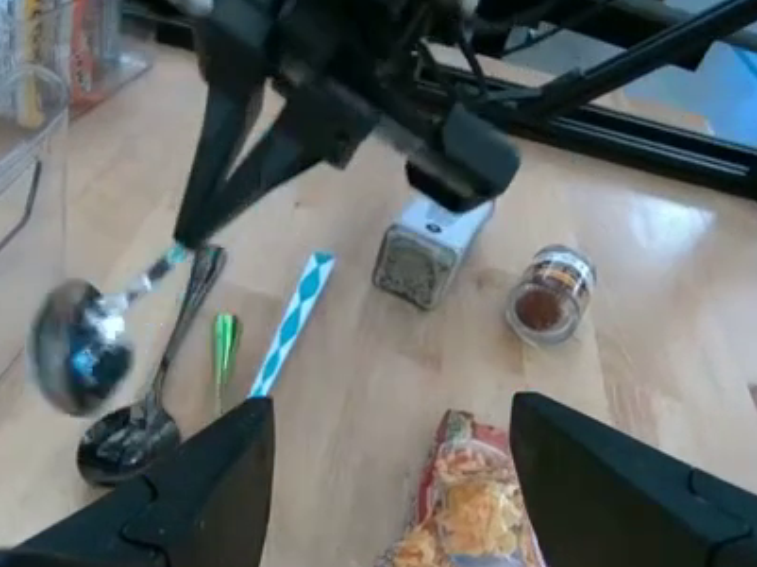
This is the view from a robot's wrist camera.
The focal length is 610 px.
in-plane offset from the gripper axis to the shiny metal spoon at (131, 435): left by 9 cm, then down by 8 cm
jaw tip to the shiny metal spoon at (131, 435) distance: 17 cm
